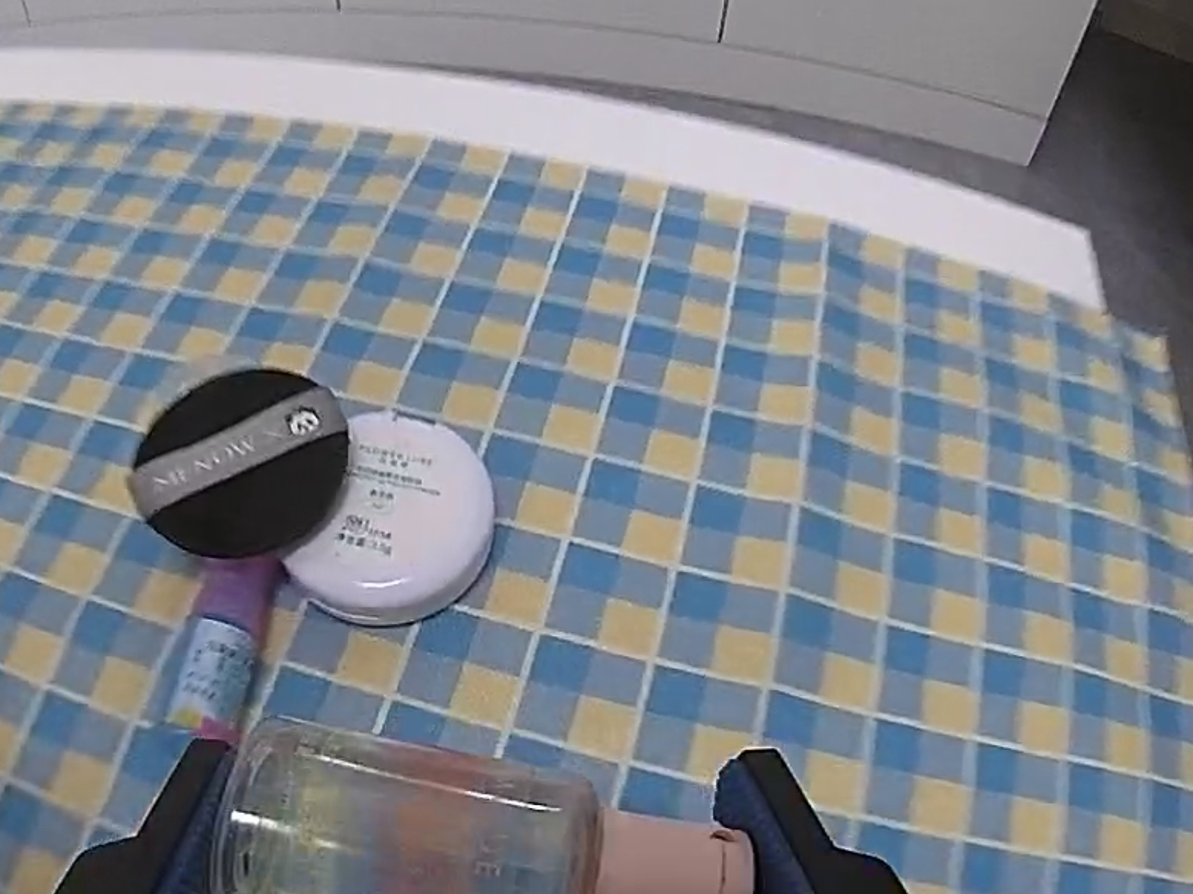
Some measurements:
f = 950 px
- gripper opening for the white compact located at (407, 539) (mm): 39
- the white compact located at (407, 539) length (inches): 2
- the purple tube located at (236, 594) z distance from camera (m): 0.22
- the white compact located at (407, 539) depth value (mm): 228
